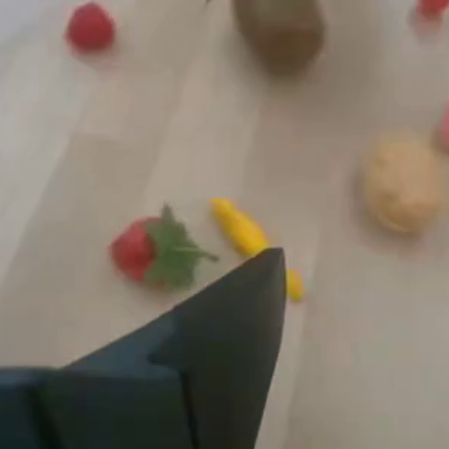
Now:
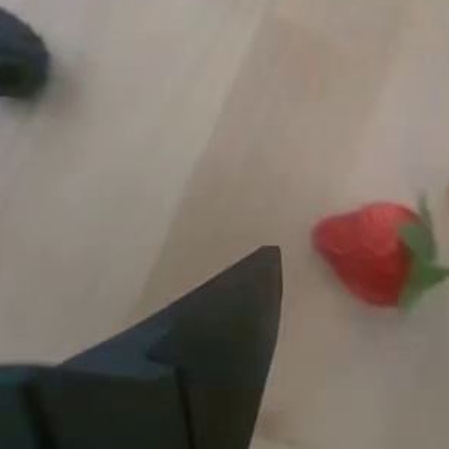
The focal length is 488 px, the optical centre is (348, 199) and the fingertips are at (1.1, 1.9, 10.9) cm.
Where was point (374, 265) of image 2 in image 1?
[134, 254]
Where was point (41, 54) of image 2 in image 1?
out of view
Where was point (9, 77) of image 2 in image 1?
out of view
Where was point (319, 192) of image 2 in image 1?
[113, 225]
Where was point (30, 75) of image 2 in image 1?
out of view
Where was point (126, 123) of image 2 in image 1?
out of view
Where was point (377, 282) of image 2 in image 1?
[137, 264]
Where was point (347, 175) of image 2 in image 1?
[133, 211]
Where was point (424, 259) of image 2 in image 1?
[167, 245]
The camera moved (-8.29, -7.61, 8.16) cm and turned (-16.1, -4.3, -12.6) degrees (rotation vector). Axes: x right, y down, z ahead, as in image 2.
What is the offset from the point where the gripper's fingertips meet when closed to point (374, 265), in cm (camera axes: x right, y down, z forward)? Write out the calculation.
Match in image 1: (134, 254)
Lens distortion: small
Corrected for the turn = (134, 254) rotated by (16.1, 4.3, 12.6) degrees = (181, 73)
Parallax in x = 181 - 374 = -193 px
Pixels from centre = 181 - 348 = -167 px
Depth = (focal length * move right - pixels from centre * move ahead) / parallax = (488 * (-8.29) - (-167) * 8.16) / (-193) = (-4045.52 - (-1362.72)) / (-193) = -2682.8 / (-193) = 13.9 cm
Right of the camera = (x - centre x) * depth / focal length = (374 - 348) * 13.9 / 488 = 0.7 cm
Down from the camera = (y - centre y) * depth / focal length = (265 - 199) * 13.9 / 488 = 1.9 cm
Offset = (right, down, depth) - fingertips = (0.7, 1.9, 13.9) - (1.1, 1.9, 10.9) = (-0.4, 0.0, 3.0) cm
Would the fingertips close on that exact spot? no
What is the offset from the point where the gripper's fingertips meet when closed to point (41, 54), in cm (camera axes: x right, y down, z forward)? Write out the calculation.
Match in image 1: out of view, so can't triangulate
Depth ~ 14.2 cm
Right of the camera = (x - centre x) * depth / focal length = (41 - 348) * 14.2 / 488 = -8.9 cm
Down from the camera = (y - centre y) * depth / focal length = (54 - 199) * 14.2 / 488 = -4.2 cm
Offset = (right, down, depth) - fingertips = (-8.9, -4.2, 14.2) - (1.1, 1.9, 10.9) = (-10.0, -6.1, 3.3) cm
Would the fingertips close on that exact spot? no
